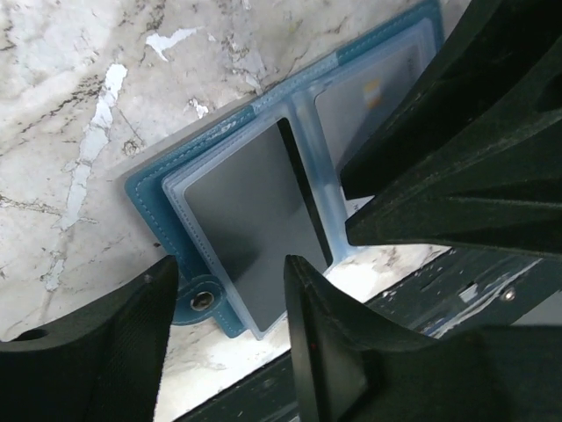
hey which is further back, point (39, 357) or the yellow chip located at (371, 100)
yellow chip located at (371, 100)
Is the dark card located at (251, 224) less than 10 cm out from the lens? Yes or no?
no
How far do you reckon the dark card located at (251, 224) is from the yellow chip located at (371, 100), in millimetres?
75
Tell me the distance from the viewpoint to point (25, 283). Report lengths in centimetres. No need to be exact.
14
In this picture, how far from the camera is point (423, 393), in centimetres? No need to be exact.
4
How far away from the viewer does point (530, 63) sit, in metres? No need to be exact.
0.13
